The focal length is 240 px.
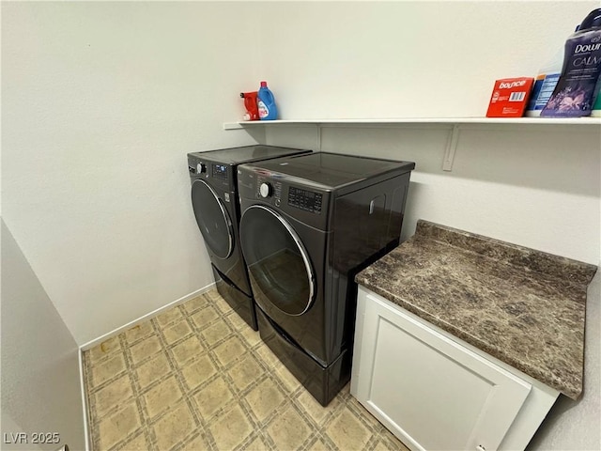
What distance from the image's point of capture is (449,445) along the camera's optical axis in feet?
2.92

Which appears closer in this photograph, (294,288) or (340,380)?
(294,288)

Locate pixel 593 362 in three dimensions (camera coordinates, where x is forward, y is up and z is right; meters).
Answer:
(0.58, -0.34, 0.72)

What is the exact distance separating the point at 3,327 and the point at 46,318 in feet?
1.96

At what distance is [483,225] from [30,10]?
89.9 inches

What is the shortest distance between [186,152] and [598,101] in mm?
1965

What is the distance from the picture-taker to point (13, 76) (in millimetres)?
1078

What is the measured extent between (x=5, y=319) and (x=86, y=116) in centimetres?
104

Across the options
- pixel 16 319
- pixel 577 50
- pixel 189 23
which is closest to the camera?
pixel 577 50

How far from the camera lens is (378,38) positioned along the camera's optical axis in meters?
1.21

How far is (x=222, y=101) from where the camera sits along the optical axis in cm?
175

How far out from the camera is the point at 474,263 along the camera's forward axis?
1050 mm

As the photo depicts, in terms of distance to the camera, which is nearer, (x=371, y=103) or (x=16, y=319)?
(x=16, y=319)

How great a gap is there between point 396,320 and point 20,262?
1.77 metres

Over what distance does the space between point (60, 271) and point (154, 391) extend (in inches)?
35.1

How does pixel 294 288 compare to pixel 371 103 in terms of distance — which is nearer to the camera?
pixel 294 288

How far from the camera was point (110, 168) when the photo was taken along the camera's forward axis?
1412 mm

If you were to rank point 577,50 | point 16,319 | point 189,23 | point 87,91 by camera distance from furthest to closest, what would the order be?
point 189,23 → point 87,91 → point 16,319 → point 577,50

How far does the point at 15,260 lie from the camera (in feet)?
3.65

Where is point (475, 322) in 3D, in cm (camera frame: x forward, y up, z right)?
(73, -30, 54)

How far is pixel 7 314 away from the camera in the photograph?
827mm

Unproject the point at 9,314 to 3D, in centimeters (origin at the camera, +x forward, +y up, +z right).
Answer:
(85, -32, -104)

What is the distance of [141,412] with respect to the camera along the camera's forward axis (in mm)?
1285
